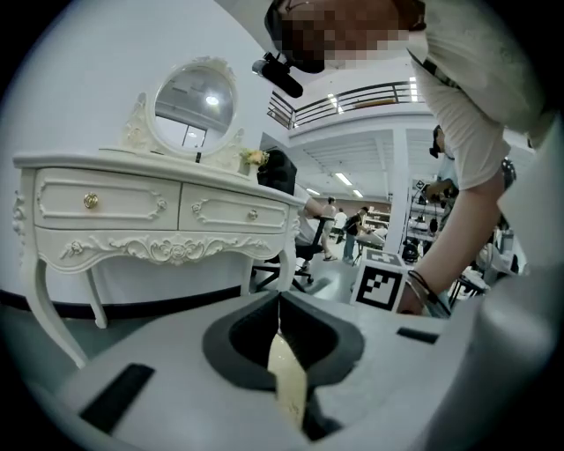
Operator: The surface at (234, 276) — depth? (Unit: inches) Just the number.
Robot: 36.3
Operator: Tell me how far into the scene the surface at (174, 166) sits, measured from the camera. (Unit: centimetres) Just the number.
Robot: 24.4
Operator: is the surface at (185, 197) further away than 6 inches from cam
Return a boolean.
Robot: true
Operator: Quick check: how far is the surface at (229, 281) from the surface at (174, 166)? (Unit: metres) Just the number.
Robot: 0.862
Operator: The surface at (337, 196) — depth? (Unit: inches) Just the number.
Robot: 219.6
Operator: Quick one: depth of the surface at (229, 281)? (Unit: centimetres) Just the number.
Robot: 89.6
